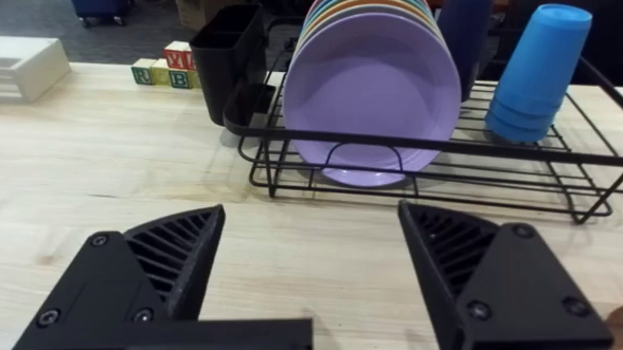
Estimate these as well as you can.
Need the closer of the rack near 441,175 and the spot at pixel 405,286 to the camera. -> Going with the spot at pixel 405,286.
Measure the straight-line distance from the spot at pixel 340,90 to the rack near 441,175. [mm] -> It's about 149 mm.
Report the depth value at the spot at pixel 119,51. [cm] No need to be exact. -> That's 281 cm.
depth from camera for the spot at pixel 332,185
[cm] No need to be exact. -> Estimated at 43 cm.
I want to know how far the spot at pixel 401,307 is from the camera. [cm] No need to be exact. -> Approximately 32 cm.
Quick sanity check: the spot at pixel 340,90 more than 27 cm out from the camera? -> Yep
